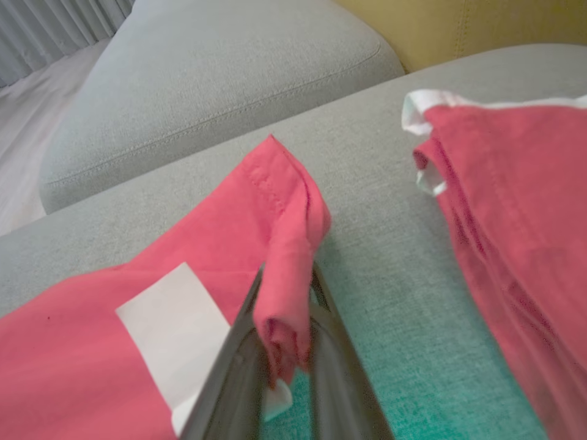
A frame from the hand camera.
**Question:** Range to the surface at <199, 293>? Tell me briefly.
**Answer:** The z-distance from the camera to the surface at <199, 293> is 10.4cm.

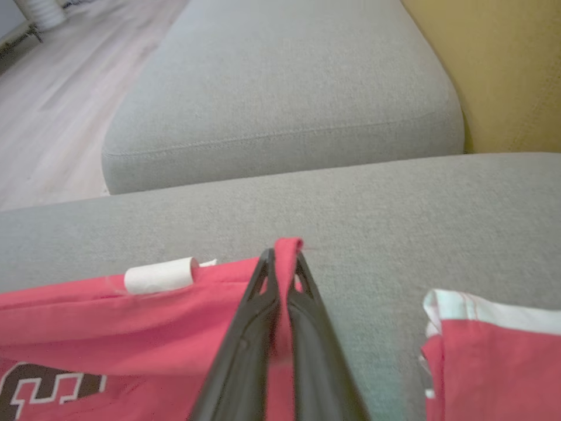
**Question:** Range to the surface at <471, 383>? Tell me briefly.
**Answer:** The z-distance from the camera to the surface at <471, 383> is 10.7cm.

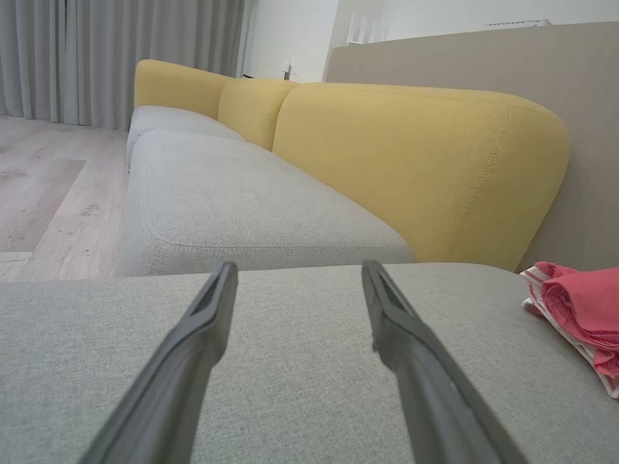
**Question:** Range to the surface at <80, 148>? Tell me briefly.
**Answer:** The z-distance from the camera to the surface at <80, 148> is 206.9cm.

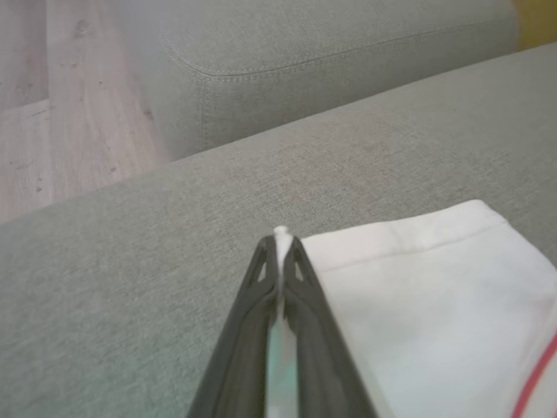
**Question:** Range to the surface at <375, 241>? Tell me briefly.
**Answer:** The z-distance from the camera to the surface at <375, 241> is 13.5cm.

